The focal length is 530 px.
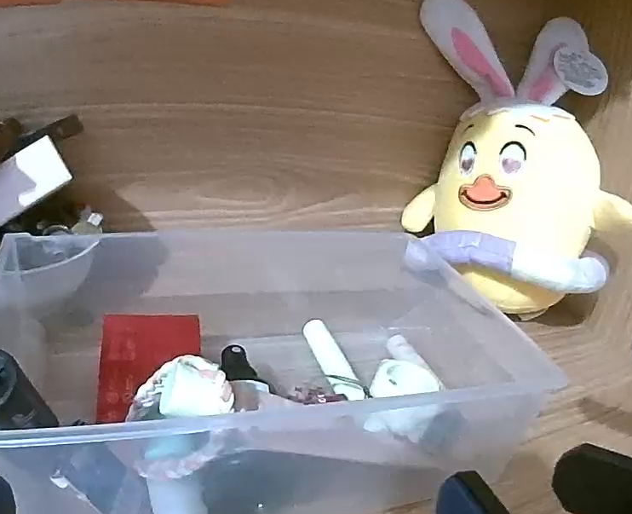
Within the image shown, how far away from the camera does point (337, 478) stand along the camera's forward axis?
19.9 centimetres

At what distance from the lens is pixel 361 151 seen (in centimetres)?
45.8

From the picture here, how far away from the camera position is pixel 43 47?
0.316 meters

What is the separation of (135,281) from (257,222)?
167mm

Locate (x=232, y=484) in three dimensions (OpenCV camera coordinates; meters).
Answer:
(-0.029, 0.084, 0.179)

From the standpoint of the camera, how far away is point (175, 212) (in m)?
0.410

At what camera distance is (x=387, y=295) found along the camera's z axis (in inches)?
14.36

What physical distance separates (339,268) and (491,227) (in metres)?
0.131

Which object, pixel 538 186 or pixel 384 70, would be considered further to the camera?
pixel 384 70

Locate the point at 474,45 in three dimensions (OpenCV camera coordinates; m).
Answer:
(0.142, -0.185, 0.418)

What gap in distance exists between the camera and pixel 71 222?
1.085ft

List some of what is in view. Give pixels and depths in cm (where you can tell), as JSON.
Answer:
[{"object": "small clear bowl", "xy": [43, 272]}, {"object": "clear plastic bin", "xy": [508, 414]}, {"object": "yellow chick plush", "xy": [521, 222], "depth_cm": 37.3}, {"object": "red packet", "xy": [146, 344], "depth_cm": 26.7}]

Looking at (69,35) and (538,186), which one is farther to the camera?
(538,186)

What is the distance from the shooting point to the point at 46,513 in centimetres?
15.3

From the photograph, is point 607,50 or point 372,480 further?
point 607,50

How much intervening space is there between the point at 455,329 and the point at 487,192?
140 mm

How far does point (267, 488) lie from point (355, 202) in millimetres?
326

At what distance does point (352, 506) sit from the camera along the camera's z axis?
0.710 ft
